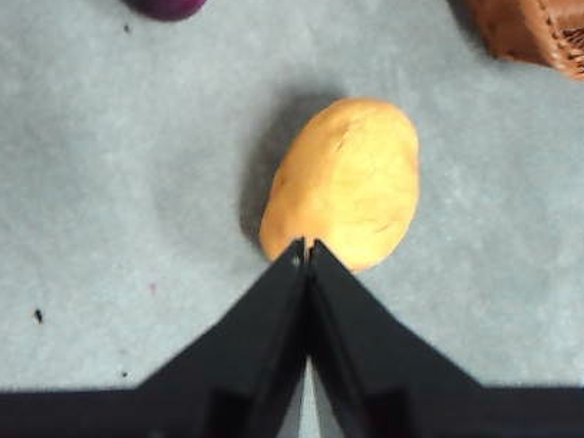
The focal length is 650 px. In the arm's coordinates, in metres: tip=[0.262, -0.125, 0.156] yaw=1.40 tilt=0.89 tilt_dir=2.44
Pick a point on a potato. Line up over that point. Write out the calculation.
Potato: pixel (346, 180)
Spot straight below the gripper: (107, 321)
Offset right in the picture ≈ 0.075 m
Offset up in the picture ≈ 0.054 m
Picture right, in the arm's axes = (cos(yaw), sin(yaw)) = (cos(1.40), sin(1.40)) = (0.170, 0.985)
Picture up, in the arm's axes = (-sin(yaw), cos(yaw)) = (-0.985, 0.170)
Move = offset right × picture right + offset up × picture up = 0.075 × (0.170, 0.985) + 0.054 × (-0.985, 0.170) = (-0.040, 0.083) m
New position = tip + move = (0.262, -0.125) + (-0.040, 0.083) = (0.222, -0.042) m
Distance to move = √((-0.040)² + 0.083²) = 0.092 m
Lined up before the move (within 0.02 m)? 0.092 ≥ 0.02, so no
